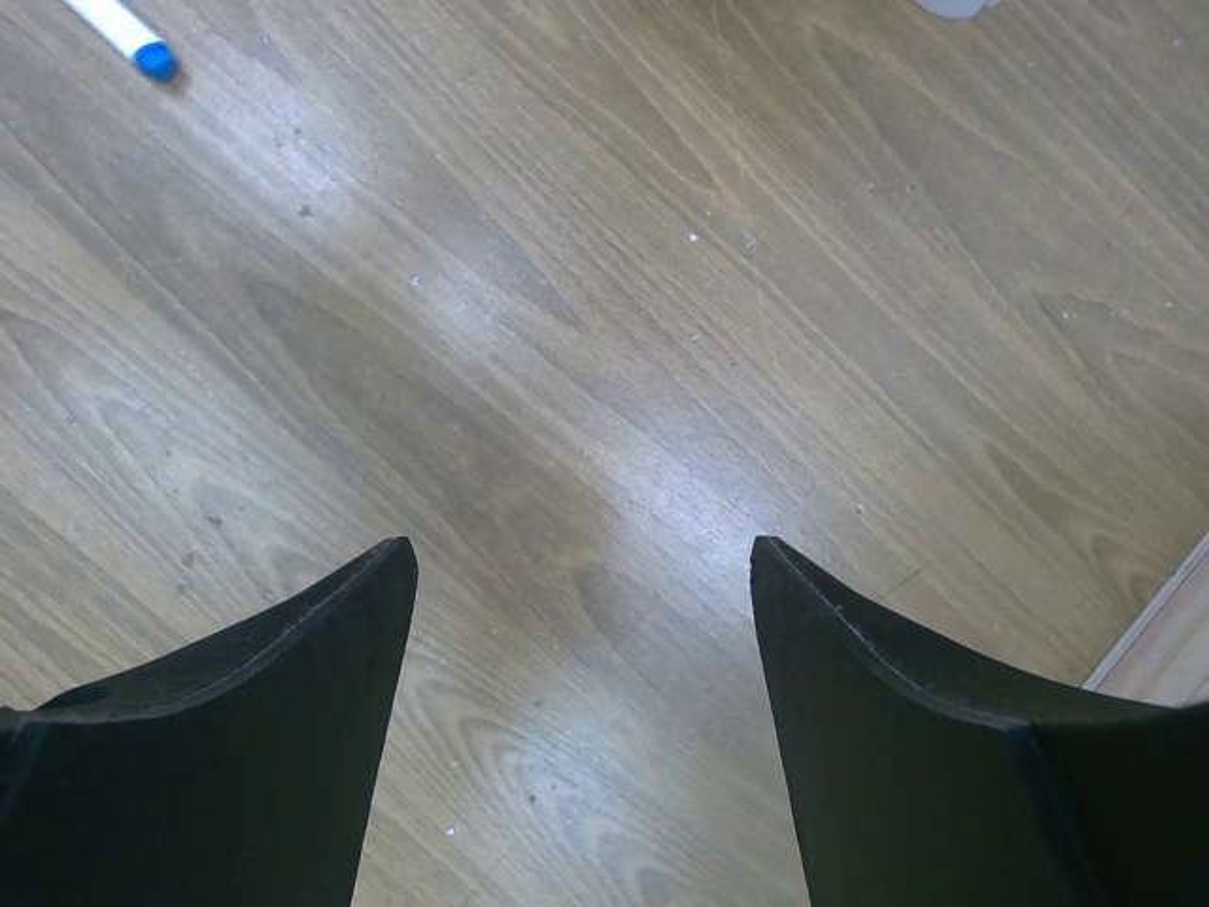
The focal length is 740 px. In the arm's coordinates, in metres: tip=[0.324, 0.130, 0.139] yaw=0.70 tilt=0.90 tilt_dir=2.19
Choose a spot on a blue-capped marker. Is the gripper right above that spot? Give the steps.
Blue-capped marker: at (133, 33)
Where the gripper would land: (559, 520)
Offset right in the picture ≈ -0.149 m
Offset up in the picture ≈ 0.174 m
Picture right, in the arm's axes = (cos(yaw), sin(yaw)) = (cos(0.70), sin(0.70)) = (0.765, 0.644)
Picture up, in the arm's axes = (-sin(yaw), cos(yaw)) = (-0.644, 0.765)
Move = offset right · picture right + offset up · picture up = -0.149 · (0.765, 0.644) + 0.174 · (-0.644, 0.765) = (-0.226, 0.037) m
New position = tip + move = (0.324, 0.130) + (-0.226, 0.037) = (0.098, 0.167) m
Distance to move = √((-0.226)² + 0.037²) = 0.229 m
Lined up (within 0.02 m)? 0.229 ≥ 0.02, so no
